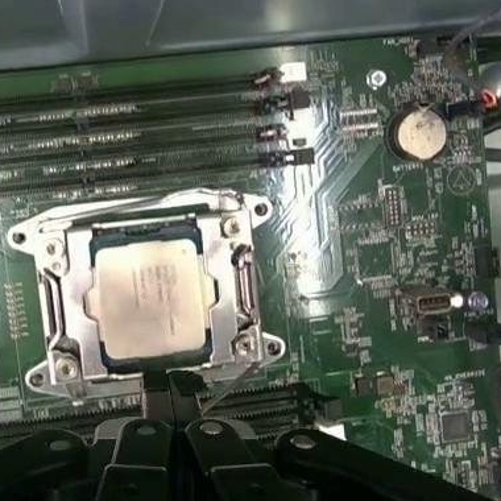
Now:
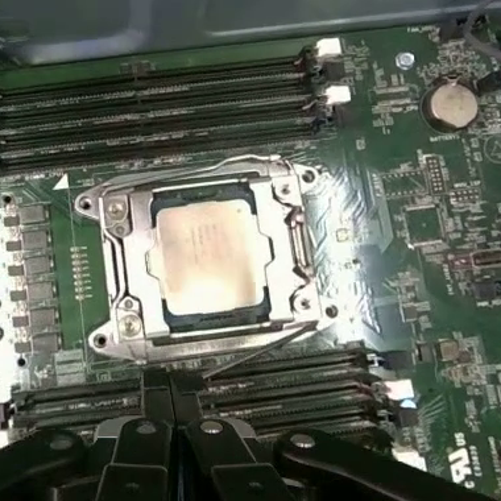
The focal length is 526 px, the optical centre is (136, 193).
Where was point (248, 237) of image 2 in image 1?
[192, 279]
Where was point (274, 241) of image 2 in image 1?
[220, 283]
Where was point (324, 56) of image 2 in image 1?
[290, 83]
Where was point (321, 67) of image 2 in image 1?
[284, 94]
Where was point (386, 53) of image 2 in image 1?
[357, 70]
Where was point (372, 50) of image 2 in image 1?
[342, 65]
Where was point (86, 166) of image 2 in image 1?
[19, 195]
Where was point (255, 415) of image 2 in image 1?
hidden
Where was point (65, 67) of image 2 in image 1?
out of view
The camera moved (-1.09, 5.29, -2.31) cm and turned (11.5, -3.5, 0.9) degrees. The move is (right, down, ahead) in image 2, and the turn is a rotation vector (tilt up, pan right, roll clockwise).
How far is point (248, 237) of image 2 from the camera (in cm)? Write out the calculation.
In image 1: (192, 279)
Lens distortion: small
Without the rotation = (192, 279) rotated by (-11.5, 3.5, -0.9) degrees = (231, 393)
Disparity in y = 393 - 237 = 156 px
Pixels from centre = 393 - 193 = 200 px
Depth = (focal length * move down - pixels from centre * move ahead) / disparity = (526 * 5.29 - 200 * (-2.31)) / 156 = (2782.54 - (-462)) / 156 = 3244.54 / 156 = 20.8 cm
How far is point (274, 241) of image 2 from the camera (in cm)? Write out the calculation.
In image 1: (220, 283)
Lens distortion: small
Without the rotation = (220, 283) rotated by (-11.5, 3.5, -0.9) degrees = (262, 397)
Disparity in y = 397 - 241 = 156 px
Pixels from centre = 397 - 193 = 204 px
Depth = (focal length * move down - pixels from centre * move ahead) / disparity = (526 * 5.29 - 204 * (-2.31)) / 156 = (2782.54 - (-471.24)) / 156 = 3253.78 / 156 = 20.9 cm
